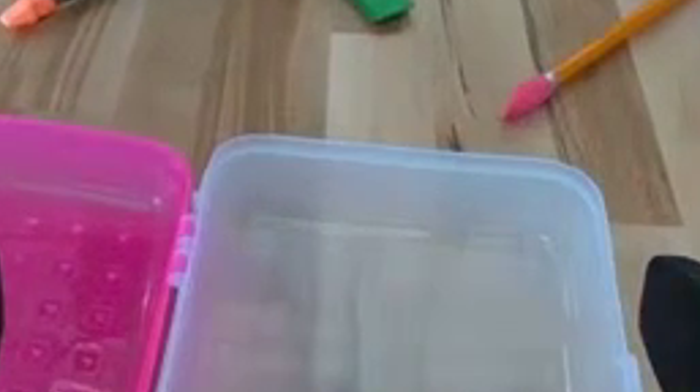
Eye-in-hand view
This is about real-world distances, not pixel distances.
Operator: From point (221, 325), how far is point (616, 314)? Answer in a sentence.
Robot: The 3D distance between point (221, 325) and point (616, 314) comes to 122 millimeters.
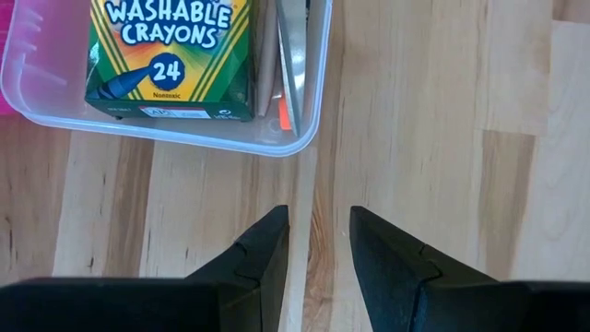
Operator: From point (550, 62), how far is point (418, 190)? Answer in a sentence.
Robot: The 3D distance between point (550, 62) and point (418, 190) comes to 112 millimeters.
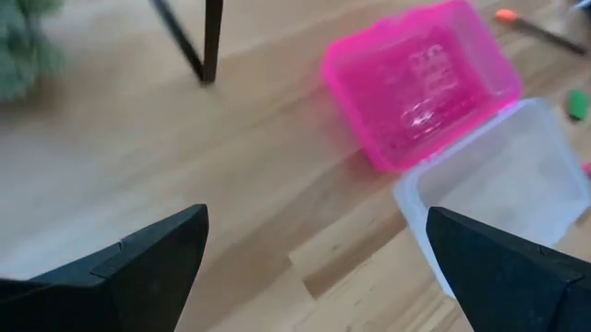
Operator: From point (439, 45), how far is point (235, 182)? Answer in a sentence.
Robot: The 3D distance between point (439, 45) and point (235, 182) comes to 279 millimeters.
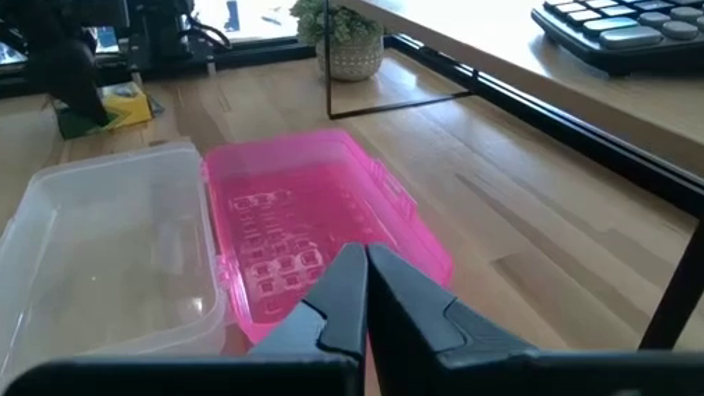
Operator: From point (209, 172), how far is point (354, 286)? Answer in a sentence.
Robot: The 3D distance between point (209, 172) and point (354, 286) comes to 331 millimeters.
